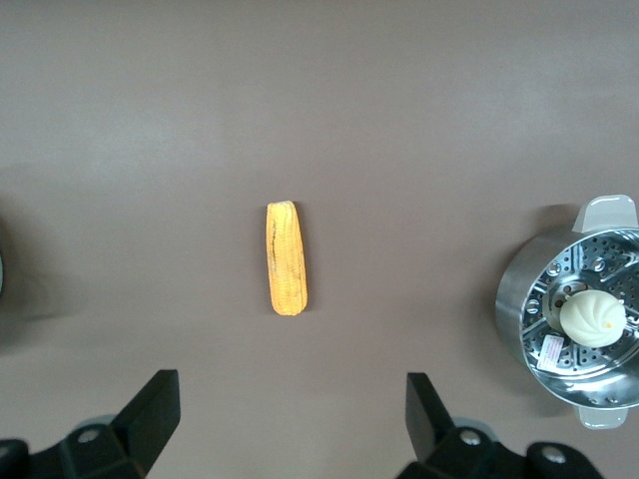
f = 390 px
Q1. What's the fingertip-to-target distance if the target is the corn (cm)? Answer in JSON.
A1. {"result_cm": 34.5}

